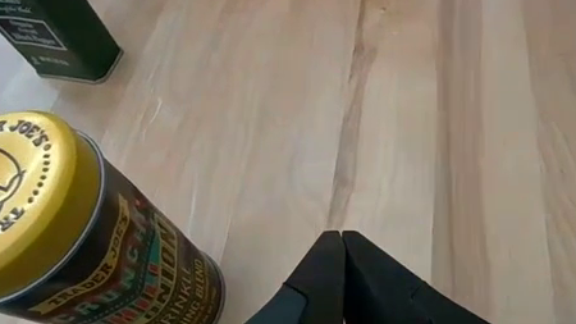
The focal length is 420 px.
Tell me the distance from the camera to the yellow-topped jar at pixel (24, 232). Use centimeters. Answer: 8.9 centimeters
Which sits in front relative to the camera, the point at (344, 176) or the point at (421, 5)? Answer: the point at (344, 176)
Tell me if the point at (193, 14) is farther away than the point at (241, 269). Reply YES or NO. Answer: YES
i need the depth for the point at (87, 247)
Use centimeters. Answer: 10.0 centimeters
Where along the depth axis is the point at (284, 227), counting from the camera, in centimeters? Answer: 19.5 centimeters
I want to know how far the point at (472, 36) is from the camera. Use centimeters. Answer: 23.6 centimeters
